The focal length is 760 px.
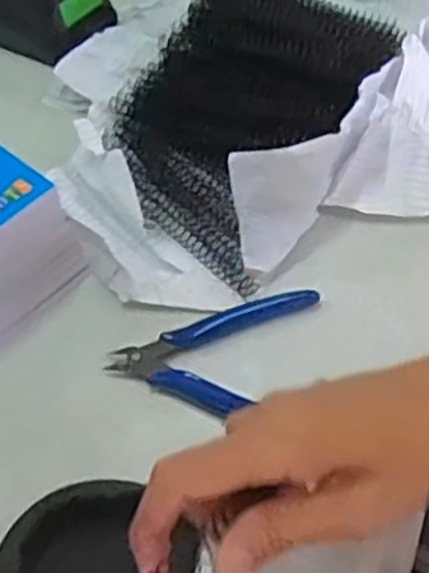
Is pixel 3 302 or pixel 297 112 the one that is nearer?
pixel 3 302

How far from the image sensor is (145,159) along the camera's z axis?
1.745 feet

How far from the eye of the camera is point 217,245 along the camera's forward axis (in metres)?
0.483

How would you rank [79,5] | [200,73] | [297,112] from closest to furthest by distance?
[297,112]
[200,73]
[79,5]

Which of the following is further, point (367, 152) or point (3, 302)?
point (367, 152)

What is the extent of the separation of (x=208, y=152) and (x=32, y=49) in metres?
0.224

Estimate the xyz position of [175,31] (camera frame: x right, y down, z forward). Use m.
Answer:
(-0.030, -0.195, 0.567)

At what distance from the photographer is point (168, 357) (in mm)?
437

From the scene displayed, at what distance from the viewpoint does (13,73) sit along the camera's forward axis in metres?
0.622

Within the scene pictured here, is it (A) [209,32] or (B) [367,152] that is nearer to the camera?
(B) [367,152]

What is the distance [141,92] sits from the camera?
0.553 metres

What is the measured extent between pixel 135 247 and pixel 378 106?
178 millimetres

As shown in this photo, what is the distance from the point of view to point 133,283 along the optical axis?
0.472 metres

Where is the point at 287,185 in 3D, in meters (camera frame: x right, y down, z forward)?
(0.042, -0.059, 0.430)

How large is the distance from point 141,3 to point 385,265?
333 mm

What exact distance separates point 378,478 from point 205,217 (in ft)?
0.825

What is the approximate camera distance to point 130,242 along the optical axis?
48.8 cm

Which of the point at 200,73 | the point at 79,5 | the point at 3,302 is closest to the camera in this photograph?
the point at 3,302

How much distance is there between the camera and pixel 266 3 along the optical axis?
54.8 centimetres

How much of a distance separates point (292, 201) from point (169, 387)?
0.409 feet

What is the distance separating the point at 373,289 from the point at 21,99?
328 millimetres

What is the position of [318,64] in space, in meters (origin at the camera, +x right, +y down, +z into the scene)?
(0.071, -0.152, 0.501)

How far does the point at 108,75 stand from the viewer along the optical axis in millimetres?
580
